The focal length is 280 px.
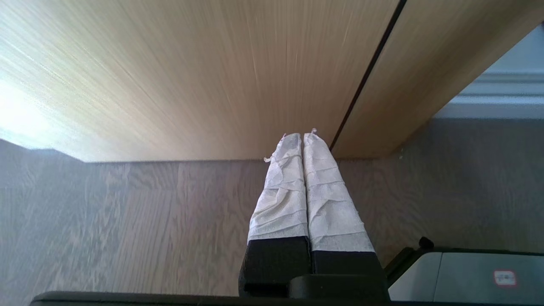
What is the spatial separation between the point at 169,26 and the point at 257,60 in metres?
0.104

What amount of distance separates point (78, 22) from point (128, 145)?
363 mm

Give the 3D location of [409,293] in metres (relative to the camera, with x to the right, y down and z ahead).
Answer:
(0.202, 0.201, 0.407)

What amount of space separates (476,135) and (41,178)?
1.171 meters

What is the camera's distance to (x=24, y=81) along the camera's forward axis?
380 millimetres

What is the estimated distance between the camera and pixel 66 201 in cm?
70.8

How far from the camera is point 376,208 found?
682mm

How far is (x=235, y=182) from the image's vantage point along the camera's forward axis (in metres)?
0.706

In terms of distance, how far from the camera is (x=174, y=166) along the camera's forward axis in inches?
28.49

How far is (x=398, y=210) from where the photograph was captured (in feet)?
2.225

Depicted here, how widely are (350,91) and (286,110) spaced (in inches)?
4.22

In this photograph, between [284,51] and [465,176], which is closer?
[284,51]

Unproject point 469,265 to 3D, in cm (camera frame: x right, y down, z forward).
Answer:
(29.4, 16.2, 41.1)

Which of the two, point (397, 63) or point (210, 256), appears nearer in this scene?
point (397, 63)

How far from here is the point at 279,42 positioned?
1.012 feet

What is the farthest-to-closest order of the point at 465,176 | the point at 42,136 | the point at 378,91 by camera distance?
the point at 465,176 → the point at 42,136 → the point at 378,91

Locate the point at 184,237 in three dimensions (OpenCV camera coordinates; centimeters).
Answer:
(-21.4, 19.5, 66.8)

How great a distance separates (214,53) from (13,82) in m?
0.298

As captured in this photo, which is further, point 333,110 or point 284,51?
point 333,110

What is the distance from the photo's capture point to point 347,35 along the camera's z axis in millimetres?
297

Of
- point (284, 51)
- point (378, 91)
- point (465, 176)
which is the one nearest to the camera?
point (284, 51)

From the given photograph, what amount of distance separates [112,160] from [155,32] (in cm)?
52.7

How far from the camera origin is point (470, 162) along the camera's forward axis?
2.331 feet
